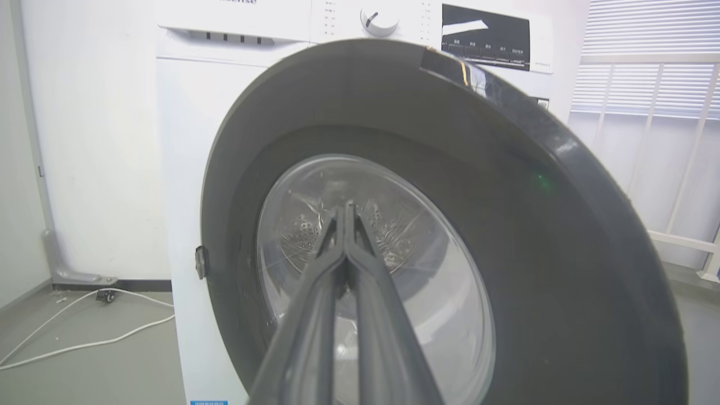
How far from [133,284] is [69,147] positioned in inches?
20.90

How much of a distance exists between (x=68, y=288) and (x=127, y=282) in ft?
0.68

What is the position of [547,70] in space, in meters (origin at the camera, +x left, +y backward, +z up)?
(-0.315, -0.448, 0.209)

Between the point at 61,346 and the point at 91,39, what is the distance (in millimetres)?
921

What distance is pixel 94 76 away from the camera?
81.5cm

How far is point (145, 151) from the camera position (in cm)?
90.7

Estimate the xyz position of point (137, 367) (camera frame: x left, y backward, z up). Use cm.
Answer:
(60.3, -72.3, -47.0)

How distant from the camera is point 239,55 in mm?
372

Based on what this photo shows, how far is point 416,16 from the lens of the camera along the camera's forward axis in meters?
0.41

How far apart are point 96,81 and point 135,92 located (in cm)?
11.6

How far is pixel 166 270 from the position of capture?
103.0 centimetres

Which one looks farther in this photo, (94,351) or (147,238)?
(147,238)

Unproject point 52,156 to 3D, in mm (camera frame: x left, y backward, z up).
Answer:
(1006, -853, 129)

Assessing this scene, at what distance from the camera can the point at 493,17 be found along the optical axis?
0.43 m

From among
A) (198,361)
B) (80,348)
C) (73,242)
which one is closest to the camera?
(198,361)

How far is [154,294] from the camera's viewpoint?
1.03 meters

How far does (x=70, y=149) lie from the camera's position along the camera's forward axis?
859mm

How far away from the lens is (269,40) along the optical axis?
1.237 feet

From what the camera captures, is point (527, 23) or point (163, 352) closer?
point (527, 23)

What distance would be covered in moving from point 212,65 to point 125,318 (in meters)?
0.99

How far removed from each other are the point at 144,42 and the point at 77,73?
23.2 cm

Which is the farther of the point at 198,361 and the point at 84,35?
the point at 84,35

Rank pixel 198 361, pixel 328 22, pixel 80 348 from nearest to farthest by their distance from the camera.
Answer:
pixel 328 22, pixel 198 361, pixel 80 348
